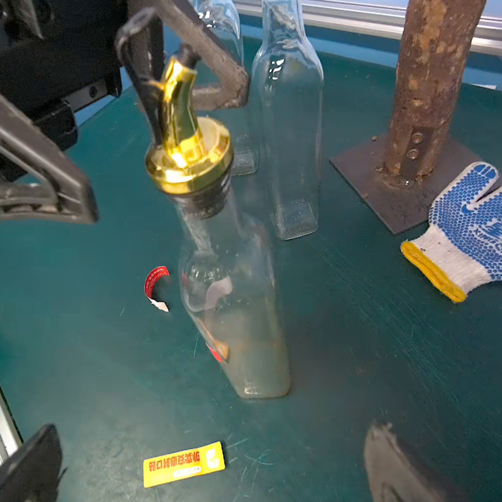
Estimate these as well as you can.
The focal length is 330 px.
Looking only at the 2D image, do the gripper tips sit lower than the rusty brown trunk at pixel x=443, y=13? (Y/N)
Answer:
Y
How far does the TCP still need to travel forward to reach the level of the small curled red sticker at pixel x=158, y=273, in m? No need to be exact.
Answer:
About 0.31 m
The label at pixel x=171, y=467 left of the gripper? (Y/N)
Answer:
Y
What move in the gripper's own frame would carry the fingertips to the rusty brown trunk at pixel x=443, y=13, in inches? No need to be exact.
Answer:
Right 7 in, up 5 in, forward 10 in
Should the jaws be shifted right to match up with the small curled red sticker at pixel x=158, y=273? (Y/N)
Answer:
N
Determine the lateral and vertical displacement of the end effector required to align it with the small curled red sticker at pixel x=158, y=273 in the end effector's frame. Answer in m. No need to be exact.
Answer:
Left 0.07 m, down 0.12 m
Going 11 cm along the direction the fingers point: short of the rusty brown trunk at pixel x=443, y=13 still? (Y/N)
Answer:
Y
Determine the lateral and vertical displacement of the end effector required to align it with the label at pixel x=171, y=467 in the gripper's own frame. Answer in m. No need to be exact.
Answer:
Left 0.03 m, down 0.21 m
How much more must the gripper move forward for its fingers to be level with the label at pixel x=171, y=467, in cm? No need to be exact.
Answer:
About 13 cm
